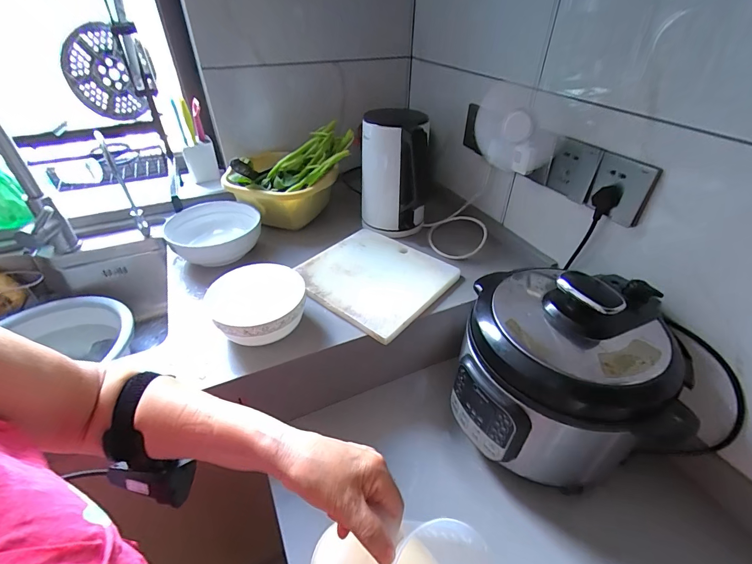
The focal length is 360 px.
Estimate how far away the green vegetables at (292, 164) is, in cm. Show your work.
Endpoints: (230, 181), (354, 134)
Physical size ~ 29.0 cm
Size in the image = sqrt((354 - 230)**2 + (181 - 134)**2) = 133 px
Distance from the camera = focal length * physical size / size in the image = 360 * 29.0 / 133 = 78.5 cm
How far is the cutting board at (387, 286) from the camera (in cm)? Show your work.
Endpoints: (294, 268), (459, 276)
Physical size ~ 31.3 cm
Size in the image = sqrt((459 - 294)**2 + (276 - 268)**2) = 165 px
Distance from the camera = focal length * physical size / size in the image = 360 * 31.3 / 165 = 68.3 cm
